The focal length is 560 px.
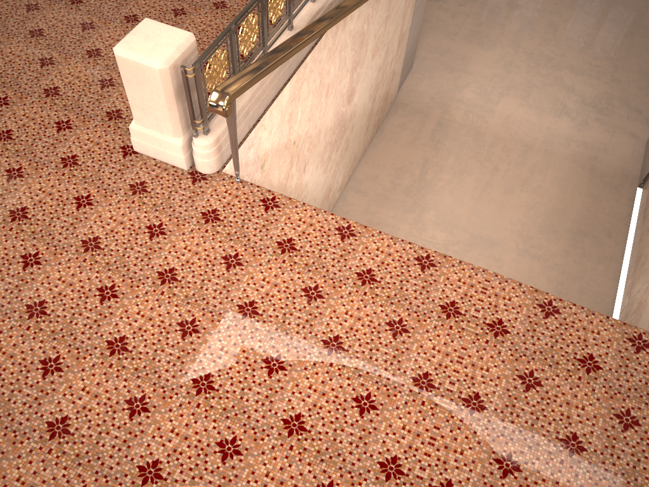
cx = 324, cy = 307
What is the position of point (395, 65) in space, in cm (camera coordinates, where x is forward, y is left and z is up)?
(807, -103, 350)

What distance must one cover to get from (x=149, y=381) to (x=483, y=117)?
755cm

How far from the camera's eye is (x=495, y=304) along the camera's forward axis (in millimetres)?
3528

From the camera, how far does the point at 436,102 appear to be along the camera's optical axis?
901cm

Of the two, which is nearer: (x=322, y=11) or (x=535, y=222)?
(x=322, y=11)

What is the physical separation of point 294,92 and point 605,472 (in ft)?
12.0

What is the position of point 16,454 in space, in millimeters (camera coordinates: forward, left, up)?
(2895, 1596, -764)

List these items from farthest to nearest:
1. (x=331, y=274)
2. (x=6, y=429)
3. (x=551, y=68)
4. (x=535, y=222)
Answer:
1. (x=551, y=68)
2. (x=535, y=222)
3. (x=331, y=274)
4. (x=6, y=429)

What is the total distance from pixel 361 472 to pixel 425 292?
1.23 m

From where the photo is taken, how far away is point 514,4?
10571mm

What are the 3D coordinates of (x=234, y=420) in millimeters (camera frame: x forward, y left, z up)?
(3052, 494, -614)

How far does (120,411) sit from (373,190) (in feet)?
18.7

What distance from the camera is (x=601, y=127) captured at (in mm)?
8912

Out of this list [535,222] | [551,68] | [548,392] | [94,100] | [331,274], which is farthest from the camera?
[551,68]

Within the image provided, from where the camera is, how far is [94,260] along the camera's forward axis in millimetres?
3539

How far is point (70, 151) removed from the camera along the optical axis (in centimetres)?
401

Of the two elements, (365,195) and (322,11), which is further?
(365,195)

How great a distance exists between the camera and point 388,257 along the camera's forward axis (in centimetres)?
367

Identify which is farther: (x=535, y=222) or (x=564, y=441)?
(x=535, y=222)

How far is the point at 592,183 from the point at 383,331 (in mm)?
6381

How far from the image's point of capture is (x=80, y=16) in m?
4.82

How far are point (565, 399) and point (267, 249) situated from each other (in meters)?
2.03

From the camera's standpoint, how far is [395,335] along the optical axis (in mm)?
3372
